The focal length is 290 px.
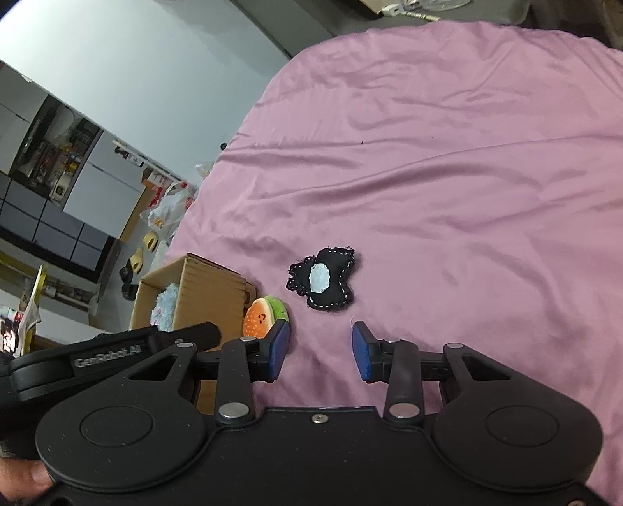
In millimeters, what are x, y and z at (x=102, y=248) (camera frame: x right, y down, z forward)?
(-2335, -97, 2486)

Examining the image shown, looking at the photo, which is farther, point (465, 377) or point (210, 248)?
point (210, 248)

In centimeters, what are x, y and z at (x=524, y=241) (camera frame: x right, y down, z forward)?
(14.7, -1.2, 17.2)

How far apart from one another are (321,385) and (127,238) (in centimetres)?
268.3

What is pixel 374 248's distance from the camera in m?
0.249

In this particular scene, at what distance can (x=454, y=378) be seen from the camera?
0.071m

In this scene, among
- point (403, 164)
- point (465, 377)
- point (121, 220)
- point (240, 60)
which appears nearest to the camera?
point (465, 377)

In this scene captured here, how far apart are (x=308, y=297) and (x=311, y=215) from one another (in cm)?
9.6

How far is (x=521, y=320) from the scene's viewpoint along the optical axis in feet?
0.513

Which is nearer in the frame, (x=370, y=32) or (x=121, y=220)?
(x=370, y=32)

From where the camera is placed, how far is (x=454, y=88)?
261 mm

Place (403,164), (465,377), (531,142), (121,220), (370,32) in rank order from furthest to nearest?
(121,220), (370,32), (403,164), (531,142), (465,377)

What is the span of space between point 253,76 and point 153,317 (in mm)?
1470

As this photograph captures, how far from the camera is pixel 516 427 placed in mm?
43

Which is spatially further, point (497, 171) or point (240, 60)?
point (240, 60)

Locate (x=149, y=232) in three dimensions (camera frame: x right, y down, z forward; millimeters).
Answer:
(-1269, -185, 1886)

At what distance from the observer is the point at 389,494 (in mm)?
34

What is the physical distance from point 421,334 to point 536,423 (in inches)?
6.19

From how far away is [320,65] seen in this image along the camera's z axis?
1.461 feet

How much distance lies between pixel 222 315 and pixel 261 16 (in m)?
1.565

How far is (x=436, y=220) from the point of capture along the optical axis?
0.223 meters

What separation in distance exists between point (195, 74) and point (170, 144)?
0.380 metres

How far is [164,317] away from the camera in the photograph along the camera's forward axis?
30.3cm
